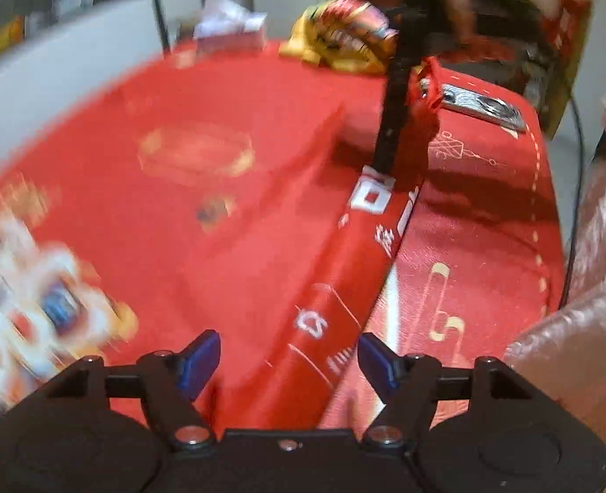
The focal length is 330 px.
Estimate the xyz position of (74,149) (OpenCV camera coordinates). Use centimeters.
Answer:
(-32.5, -14.4, 37.7)

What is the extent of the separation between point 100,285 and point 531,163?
0.46 metres

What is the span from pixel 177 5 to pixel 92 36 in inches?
20.05

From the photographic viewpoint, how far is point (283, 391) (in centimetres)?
16.3

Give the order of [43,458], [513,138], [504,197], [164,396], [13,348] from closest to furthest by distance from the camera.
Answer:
[43,458]
[164,396]
[13,348]
[504,197]
[513,138]

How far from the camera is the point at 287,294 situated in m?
0.21

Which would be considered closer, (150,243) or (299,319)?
(299,319)

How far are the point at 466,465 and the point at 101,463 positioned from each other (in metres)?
0.06

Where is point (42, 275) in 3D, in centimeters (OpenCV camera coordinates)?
(-23.9, 2.4, 23.4)

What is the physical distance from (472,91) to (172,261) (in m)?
0.47

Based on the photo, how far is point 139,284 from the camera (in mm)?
227

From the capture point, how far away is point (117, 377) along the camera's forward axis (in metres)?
0.08

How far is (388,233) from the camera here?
0.766ft

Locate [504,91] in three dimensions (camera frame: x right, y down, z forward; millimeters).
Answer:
(352, -271, 449)

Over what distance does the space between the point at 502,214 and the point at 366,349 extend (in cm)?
21.8

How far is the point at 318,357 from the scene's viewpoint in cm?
17.7

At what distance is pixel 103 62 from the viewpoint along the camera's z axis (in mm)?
1061

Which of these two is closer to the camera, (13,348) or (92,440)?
(92,440)

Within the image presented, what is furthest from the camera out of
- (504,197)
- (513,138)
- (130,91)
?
(130,91)

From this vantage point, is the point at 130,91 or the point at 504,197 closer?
the point at 504,197

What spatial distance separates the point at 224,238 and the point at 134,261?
0.254 ft

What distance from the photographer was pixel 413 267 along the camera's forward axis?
0.743 ft

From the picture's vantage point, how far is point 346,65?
0.46 meters
